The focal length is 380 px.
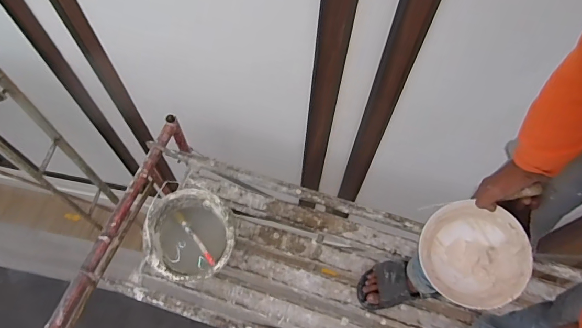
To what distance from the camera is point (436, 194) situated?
1.233 metres

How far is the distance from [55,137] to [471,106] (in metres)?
1.715

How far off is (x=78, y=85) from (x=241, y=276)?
114.4cm

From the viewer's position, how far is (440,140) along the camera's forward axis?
1.183 meters

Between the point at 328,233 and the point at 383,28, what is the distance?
0.646m

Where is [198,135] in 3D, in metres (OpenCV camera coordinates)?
(-0.375, -0.113, 1.526)

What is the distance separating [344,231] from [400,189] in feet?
0.771

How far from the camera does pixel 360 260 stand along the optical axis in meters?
1.202

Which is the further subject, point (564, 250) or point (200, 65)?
point (564, 250)

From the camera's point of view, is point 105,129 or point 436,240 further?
point 105,129

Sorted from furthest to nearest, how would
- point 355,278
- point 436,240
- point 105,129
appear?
point 105,129
point 355,278
point 436,240

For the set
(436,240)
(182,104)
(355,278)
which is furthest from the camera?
(182,104)

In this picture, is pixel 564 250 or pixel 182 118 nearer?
pixel 182 118

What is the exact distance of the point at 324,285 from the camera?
117.5cm

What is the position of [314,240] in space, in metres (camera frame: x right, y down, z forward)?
(0.076, 0.251, 1.236)

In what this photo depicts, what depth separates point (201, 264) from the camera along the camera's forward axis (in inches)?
41.11

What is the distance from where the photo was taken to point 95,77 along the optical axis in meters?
1.565

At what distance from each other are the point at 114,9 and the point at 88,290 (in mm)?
903

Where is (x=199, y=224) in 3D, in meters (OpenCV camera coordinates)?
(-0.274, 0.181, 1.134)

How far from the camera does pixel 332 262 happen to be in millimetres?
1205

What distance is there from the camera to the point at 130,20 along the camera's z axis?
44.44 inches

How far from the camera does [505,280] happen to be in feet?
2.208

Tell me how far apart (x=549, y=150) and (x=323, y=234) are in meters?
0.789
